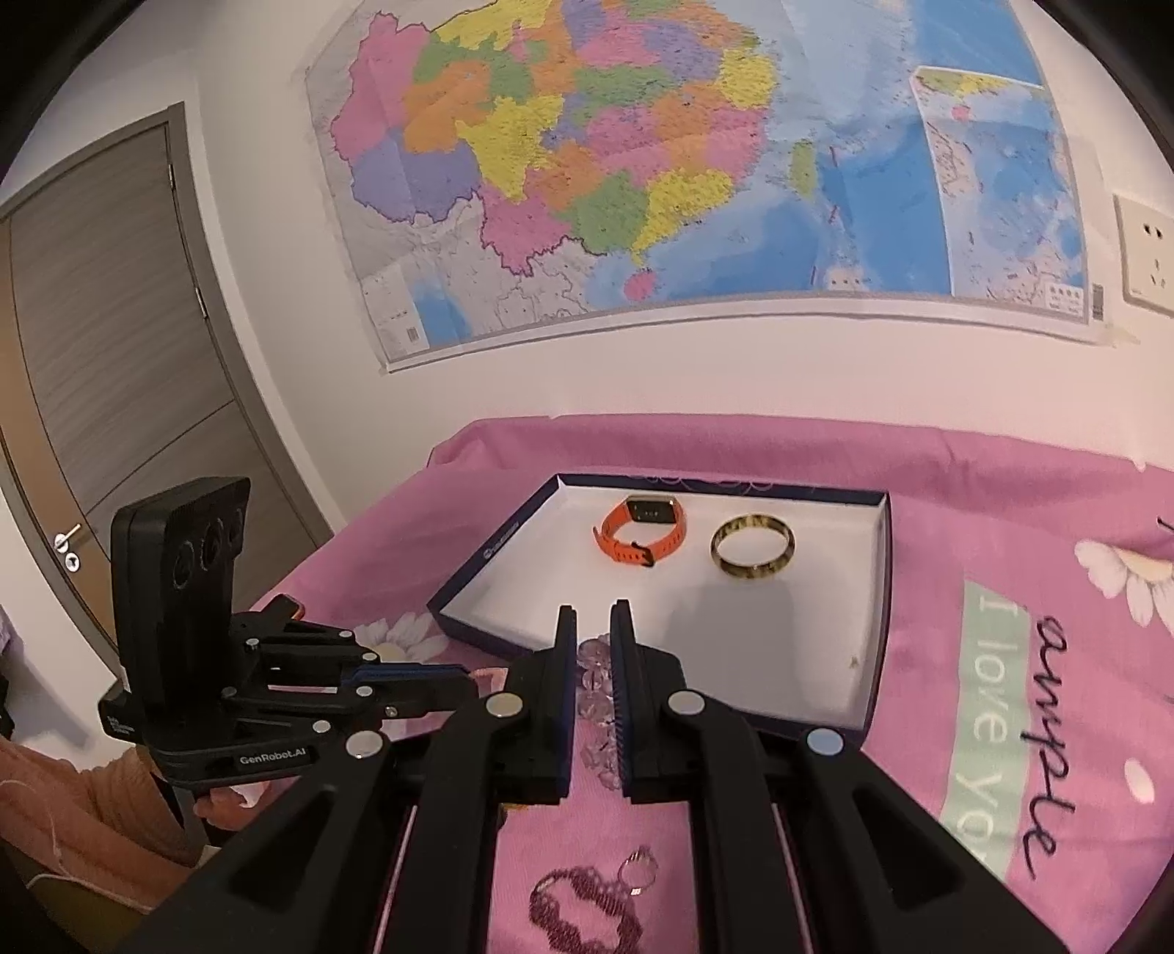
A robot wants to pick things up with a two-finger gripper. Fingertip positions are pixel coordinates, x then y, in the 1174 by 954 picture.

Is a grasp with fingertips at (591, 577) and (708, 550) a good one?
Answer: No

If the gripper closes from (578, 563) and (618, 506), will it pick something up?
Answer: No

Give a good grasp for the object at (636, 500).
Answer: [[588, 550], [696, 520]]

